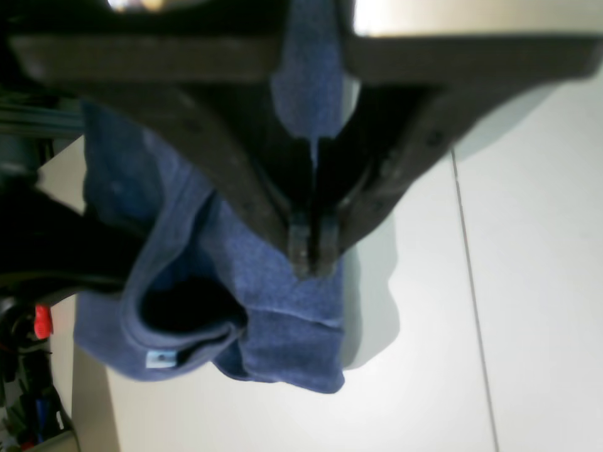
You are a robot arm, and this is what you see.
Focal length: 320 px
depth check: pixel column 559, row 196 beyond pixel column 357, row 308? Write 1 for yes and 0 for no. -> 0
distance from camera to pixel column 13, row 388? -> 0.764 m
Checking: how far is pixel column 458, row 167 from my camera right now? -> 0.138 m
